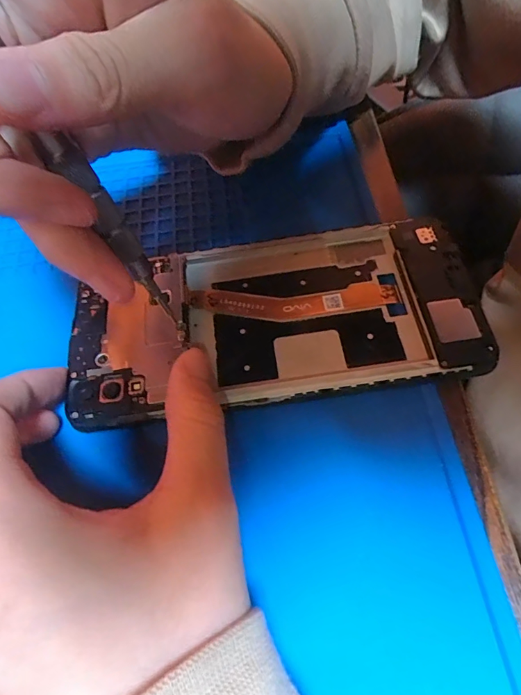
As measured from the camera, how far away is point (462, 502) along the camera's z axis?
12.9cm

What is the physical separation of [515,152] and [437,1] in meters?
0.249

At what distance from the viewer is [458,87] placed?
1.040 ft

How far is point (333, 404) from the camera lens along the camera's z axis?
145 mm

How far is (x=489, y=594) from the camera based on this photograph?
4.63 inches

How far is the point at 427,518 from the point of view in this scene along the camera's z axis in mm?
128

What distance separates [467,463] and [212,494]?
8.5 cm

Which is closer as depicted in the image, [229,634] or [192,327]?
[229,634]

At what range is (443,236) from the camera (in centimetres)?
16.7

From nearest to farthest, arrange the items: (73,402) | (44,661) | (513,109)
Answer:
(44,661)
(73,402)
(513,109)

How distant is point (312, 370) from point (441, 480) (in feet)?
0.176

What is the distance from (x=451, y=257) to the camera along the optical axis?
0.161 m

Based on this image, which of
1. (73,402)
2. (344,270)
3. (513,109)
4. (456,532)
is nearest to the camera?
(456,532)

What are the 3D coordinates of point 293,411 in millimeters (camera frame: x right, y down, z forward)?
(11, 22, 145)

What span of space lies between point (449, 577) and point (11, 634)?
109mm

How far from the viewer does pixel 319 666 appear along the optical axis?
0.112m

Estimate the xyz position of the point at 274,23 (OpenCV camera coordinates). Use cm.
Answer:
(0.5, -11.3, 14.7)

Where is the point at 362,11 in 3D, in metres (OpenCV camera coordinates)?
(0.043, -0.143, 0.180)

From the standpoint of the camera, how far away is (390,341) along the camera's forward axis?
0.151 meters

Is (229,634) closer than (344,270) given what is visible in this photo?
Yes

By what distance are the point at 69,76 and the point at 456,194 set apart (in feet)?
1.601

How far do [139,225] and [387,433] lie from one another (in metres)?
0.140

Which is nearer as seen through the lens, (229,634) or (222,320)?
(229,634)
